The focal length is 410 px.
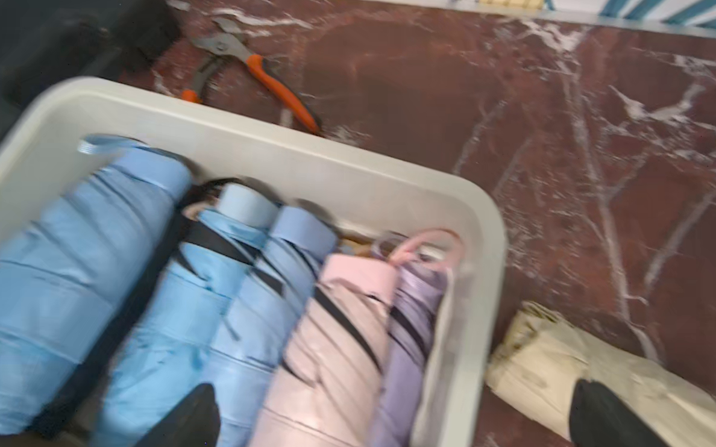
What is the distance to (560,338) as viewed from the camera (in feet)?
0.860

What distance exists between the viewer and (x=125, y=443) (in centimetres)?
26.0

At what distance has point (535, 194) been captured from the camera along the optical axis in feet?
1.163

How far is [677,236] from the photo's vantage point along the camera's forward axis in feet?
1.072

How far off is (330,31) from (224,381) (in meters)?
0.342

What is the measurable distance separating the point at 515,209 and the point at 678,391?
16.3cm

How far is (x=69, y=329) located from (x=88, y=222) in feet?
0.191

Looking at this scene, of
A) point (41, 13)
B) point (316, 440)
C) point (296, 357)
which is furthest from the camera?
point (41, 13)

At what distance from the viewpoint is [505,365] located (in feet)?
0.887

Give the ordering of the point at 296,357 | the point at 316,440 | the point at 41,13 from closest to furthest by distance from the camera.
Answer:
1. the point at 316,440
2. the point at 296,357
3. the point at 41,13

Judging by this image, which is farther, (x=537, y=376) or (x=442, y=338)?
(x=442, y=338)

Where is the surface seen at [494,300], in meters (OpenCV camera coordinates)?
(0.066, 0.033, 0.193)

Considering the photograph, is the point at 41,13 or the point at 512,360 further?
the point at 41,13

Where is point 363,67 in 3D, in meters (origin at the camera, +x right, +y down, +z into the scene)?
(0.006, -0.156, 0.418)

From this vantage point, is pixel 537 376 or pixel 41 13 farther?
pixel 41 13

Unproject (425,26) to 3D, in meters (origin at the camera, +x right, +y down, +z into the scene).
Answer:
(0.075, -0.204, 0.424)

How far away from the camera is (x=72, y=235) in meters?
0.259

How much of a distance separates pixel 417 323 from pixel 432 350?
0.074ft

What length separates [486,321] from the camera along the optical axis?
191 mm

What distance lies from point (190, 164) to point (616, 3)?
461mm

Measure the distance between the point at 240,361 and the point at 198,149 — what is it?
13.2 centimetres

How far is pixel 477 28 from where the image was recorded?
0.414 meters

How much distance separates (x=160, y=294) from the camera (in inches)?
11.06
